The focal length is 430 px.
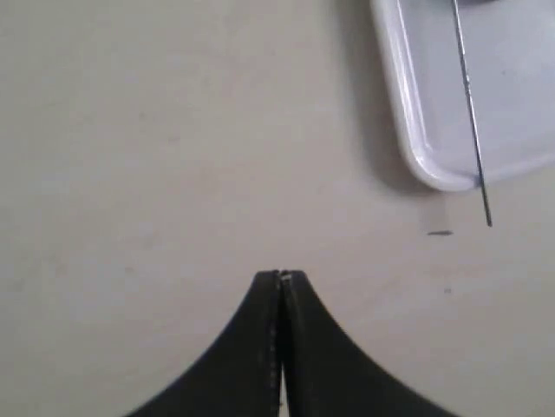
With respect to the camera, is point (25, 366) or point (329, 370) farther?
point (25, 366)

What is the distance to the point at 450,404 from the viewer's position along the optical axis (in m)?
0.242

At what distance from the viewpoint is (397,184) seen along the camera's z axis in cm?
22.4

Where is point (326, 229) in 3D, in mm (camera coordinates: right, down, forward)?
(26, 21, 221)

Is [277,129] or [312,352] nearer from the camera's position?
[312,352]

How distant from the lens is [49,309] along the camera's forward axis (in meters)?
0.206

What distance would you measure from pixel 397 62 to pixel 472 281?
0.124 metres

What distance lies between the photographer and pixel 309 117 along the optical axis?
8.40 inches

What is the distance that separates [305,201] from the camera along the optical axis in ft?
0.714

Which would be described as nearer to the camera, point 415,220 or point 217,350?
point 217,350

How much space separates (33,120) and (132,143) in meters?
0.044

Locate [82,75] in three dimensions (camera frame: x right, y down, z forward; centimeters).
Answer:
(-8.8, -5.2, 19.7)

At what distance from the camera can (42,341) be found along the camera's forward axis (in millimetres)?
207

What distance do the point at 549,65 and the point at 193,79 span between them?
7.32 inches

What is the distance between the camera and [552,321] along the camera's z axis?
24.6 centimetres

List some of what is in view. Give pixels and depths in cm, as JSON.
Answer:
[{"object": "skewer", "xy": [469, 95], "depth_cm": 22.3}]

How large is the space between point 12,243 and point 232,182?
4.14 inches

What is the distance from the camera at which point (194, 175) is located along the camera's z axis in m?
0.208
